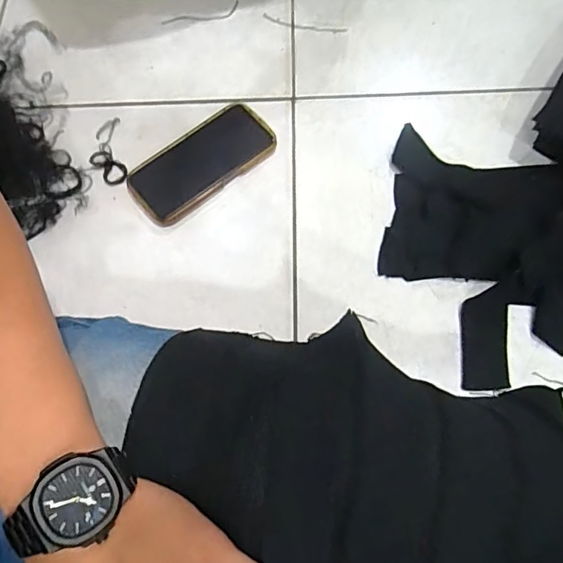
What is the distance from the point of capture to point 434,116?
0.581 meters

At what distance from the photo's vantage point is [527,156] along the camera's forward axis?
0.552m

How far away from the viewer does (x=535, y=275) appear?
0.497 meters

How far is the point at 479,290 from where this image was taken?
49.9 cm

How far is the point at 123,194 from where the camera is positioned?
0.560m

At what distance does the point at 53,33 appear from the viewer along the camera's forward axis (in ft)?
2.153

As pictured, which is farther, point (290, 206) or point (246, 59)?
point (246, 59)

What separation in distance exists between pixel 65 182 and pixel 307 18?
36.7 cm

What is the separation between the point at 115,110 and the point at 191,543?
520 millimetres

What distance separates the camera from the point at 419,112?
22.98 inches

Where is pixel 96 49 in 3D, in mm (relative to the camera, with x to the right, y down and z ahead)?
(-241, -302, 643)

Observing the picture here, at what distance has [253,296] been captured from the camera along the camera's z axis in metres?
0.517

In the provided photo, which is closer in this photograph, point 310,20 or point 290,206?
point 290,206

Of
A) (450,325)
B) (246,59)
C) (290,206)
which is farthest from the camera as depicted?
(246,59)

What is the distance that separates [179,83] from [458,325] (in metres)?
0.435

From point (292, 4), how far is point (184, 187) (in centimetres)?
29.9

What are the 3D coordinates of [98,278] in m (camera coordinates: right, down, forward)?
(-0.198, -0.004, 0.537)

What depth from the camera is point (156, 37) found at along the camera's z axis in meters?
0.642

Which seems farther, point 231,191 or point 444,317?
point 231,191

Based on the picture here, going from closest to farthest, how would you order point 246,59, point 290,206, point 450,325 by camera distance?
point 450,325
point 290,206
point 246,59

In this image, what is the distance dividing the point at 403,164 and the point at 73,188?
376mm

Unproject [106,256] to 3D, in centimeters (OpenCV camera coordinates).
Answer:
(-19.3, -2.7, 54.3)

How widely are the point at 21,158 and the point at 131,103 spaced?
145 mm
